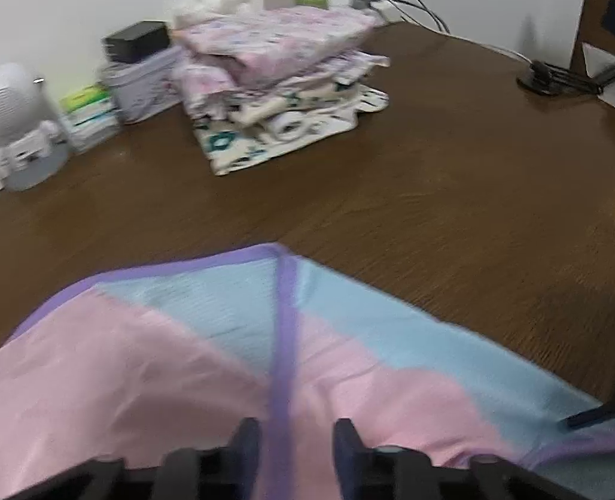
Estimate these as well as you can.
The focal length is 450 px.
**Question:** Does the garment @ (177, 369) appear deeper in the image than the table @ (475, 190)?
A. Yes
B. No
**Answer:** B

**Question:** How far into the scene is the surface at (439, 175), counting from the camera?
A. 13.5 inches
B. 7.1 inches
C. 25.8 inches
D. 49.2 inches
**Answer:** A

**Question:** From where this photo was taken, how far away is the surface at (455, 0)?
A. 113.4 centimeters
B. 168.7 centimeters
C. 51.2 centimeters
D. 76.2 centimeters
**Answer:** D

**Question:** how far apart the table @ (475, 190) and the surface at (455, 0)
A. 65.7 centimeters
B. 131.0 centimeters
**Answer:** A

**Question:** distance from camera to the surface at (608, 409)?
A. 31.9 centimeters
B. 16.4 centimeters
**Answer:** B

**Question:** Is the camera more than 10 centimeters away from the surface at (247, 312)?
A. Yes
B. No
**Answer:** A

